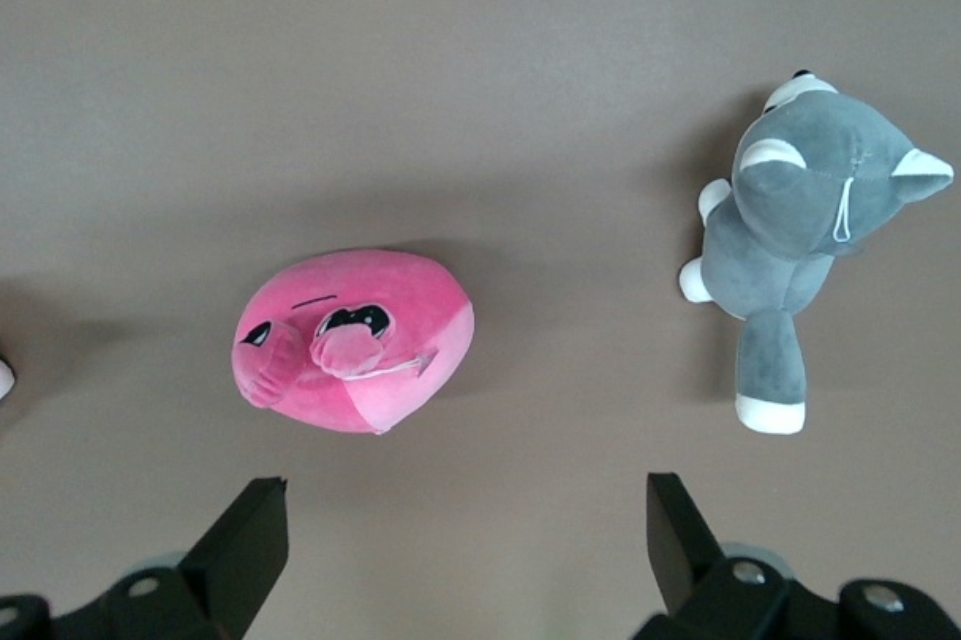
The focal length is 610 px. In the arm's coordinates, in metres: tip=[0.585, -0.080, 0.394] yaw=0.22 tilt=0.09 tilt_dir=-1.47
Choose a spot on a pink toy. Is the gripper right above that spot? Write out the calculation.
Pink toy: at (356, 338)
Where the gripper would land: (496, 238)
Error right in the picture ≈ -0.083 m
Error up in the picture ≈ -0.029 m
Picture right, in the arm's axes = (cos(yaw), sin(yaw)) = (cos(0.22), sin(0.22)) = (0.976, 0.218)
Picture up, in the arm's axes = (-sin(yaw), cos(yaw)) = (-0.218, 0.976)
Move = error right × picture right + error up × picture up = -0.083 × (0.976, 0.218) + (-0.029) × (-0.218, 0.976) = (-0.075, -0.046) m
New position = tip + move = (0.585, -0.080) + (-0.075, -0.046) = (0.510, -0.126) m
Length of the move = √((-0.075)² + (-0.046)²) = 0.088 m
Lined up (within 0.02 m)? 0.088 ≥ 0.02, so no
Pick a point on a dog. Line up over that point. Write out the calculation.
Dog: at (797, 237)
Where the gripper would land: (496, 238)
Error right in the picture ≈ 0.214 m
Error up in the picture ≈ 0.020 m
Picture right, in the arm's axes = (cos(yaw), sin(yaw)) = (cos(0.22), sin(0.22)) = (0.976, 0.218)
Picture up, in the arm's axes = (-sin(yaw), cos(yaw)) = (-0.218, 0.976)
Move = error right × picture right + error up × picture up = 0.214 × (0.976, 0.218) + 0.020 × (-0.218, 0.976) = (0.205, 0.066) m
New position = tip + move = (0.585, -0.080) + (0.205, 0.066) = (0.790, -0.014) m
Length of the move = √(0.205² + 0.066²) = 0.215 m
Lined up already (within 0.02 m)? 0.215 ≥ 0.02, so no
